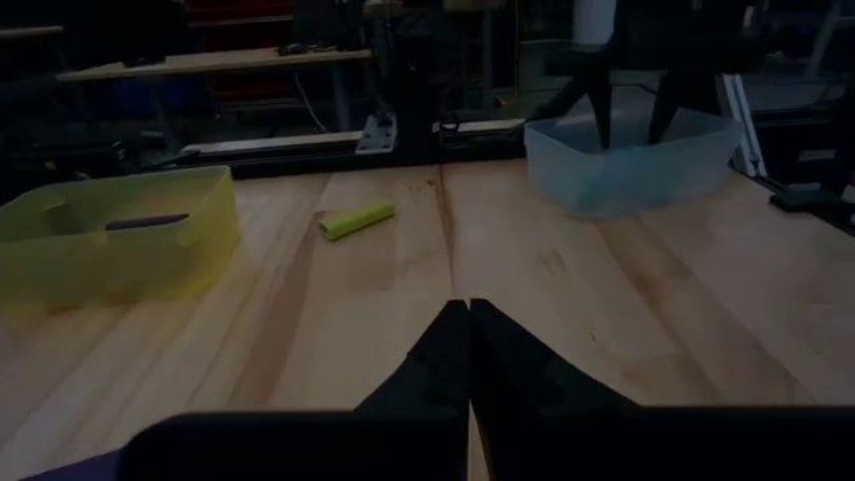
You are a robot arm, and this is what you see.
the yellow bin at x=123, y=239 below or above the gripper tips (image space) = above
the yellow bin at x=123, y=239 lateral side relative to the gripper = left
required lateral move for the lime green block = left
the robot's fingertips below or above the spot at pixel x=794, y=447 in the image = above
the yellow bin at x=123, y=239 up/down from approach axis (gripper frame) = 4.8 cm down
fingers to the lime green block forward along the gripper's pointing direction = 29.9 cm
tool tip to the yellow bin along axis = 19.8 cm
